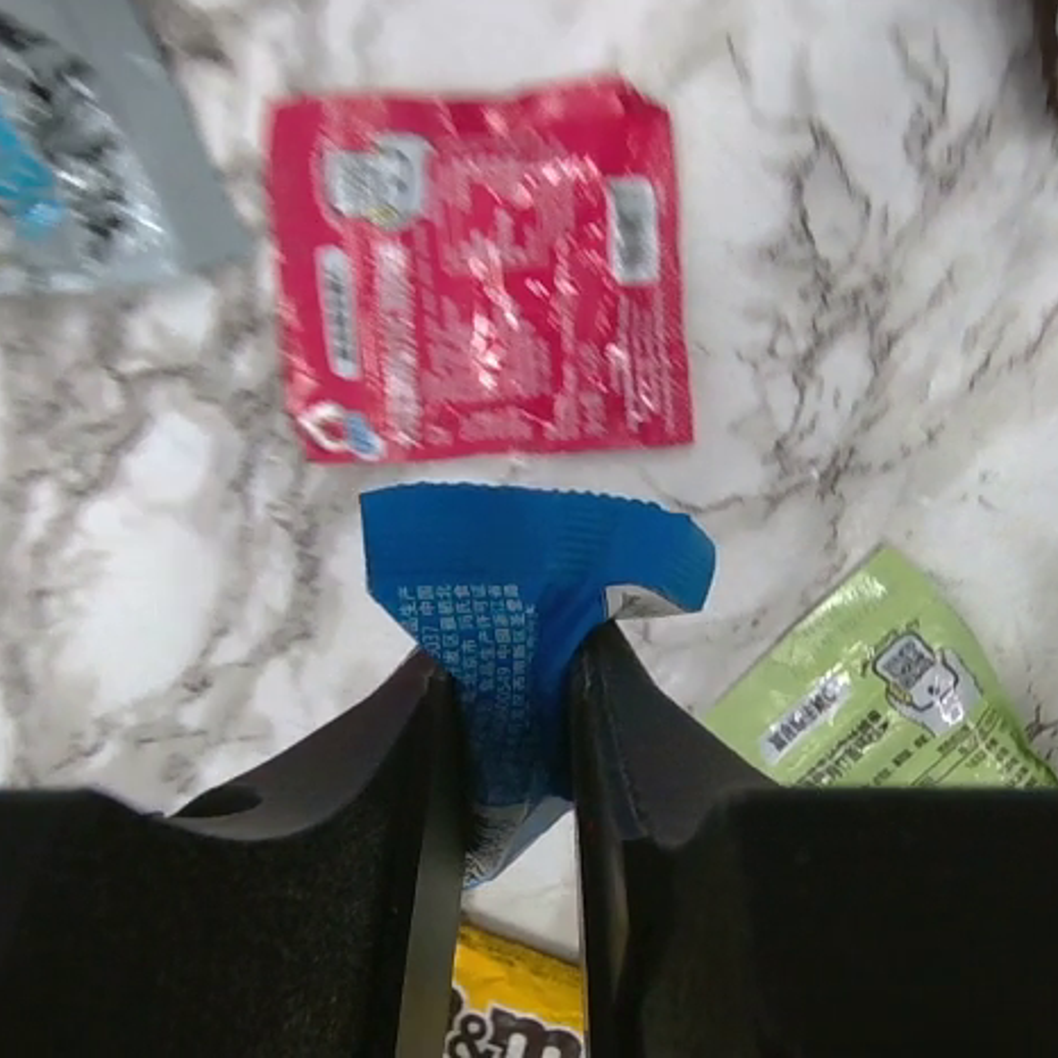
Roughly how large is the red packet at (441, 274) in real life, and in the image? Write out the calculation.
Real size ≈ 10.0 cm
Endpoints: (279, 284), (678, 260)
Size in pixels = √((678 - 279)² + (284 - 260)²) = 400 px
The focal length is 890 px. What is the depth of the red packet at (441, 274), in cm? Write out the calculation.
Depth = focal length × real size / size in pixels = 890 × 10.0 / 400 = 22.2 cm
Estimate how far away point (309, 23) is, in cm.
21.0
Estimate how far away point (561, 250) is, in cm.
20.8
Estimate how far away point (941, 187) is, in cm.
19.9
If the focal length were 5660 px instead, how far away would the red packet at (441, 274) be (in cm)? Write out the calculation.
Depth = focal length × real size / size in pixels = 5660 × 10.0 / 400 = 141.5 cm
